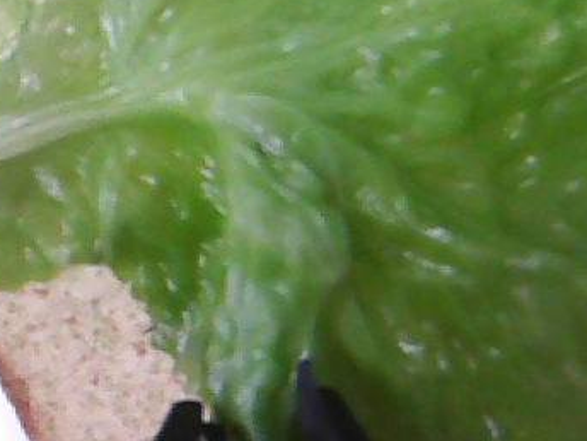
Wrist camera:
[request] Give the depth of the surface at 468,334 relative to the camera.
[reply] approx. 12.0 centimeters
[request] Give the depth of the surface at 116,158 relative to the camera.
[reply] approx. 12.8 centimeters
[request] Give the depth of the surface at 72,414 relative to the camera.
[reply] approx. 15.2 centimeters
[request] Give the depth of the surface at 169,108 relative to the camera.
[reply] approx. 12.7 centimeters
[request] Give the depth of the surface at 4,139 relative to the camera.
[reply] approx. 12.9 centimeters
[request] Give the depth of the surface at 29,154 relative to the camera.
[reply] approx. 13.2 centimeters
